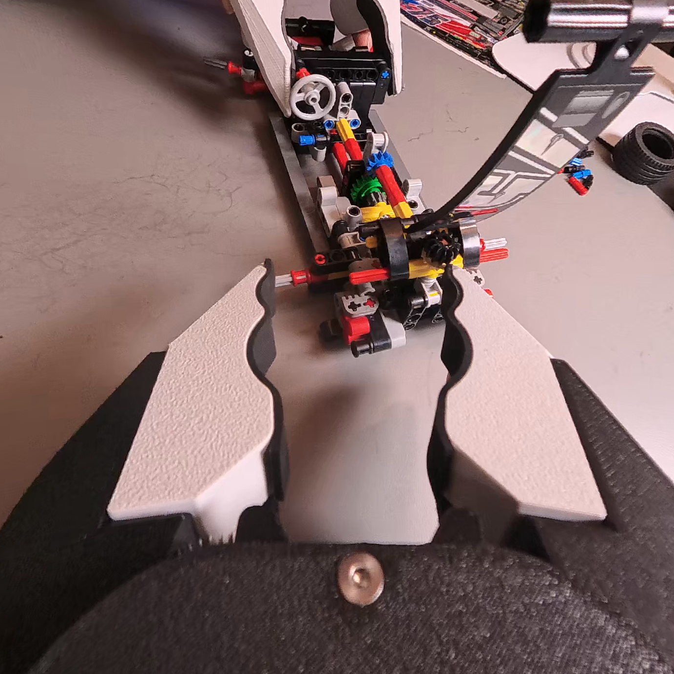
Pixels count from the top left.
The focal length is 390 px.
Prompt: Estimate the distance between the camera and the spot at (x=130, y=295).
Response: It's roughly 18.1 cm from the lens.

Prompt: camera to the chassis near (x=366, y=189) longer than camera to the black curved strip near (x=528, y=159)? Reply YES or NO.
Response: YES

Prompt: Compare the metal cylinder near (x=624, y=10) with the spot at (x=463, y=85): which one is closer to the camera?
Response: It's the metal cylinder near (x=624, y=10).

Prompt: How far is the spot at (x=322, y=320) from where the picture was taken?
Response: The depth is 18.9 cm.

